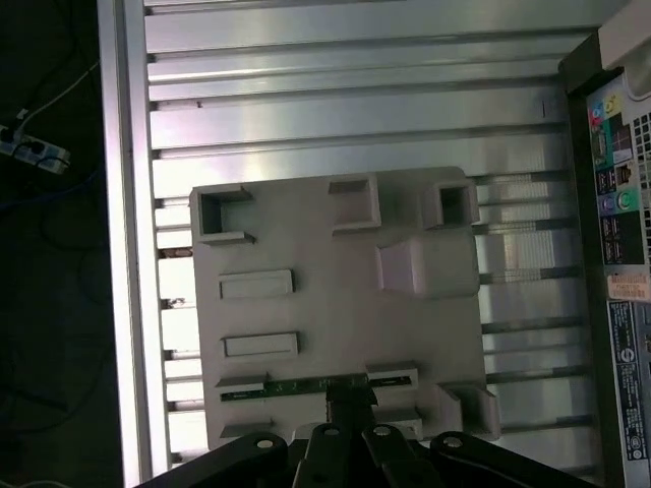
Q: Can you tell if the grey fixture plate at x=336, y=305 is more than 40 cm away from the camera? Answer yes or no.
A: No
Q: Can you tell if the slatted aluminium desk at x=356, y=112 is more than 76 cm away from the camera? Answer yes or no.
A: No
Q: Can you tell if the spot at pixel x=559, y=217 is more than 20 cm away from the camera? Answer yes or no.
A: Yes
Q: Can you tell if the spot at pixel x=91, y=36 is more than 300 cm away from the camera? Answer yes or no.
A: No
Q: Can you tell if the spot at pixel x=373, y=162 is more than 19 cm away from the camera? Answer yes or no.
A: Yes
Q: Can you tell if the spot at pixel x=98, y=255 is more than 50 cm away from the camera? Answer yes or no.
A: Yes
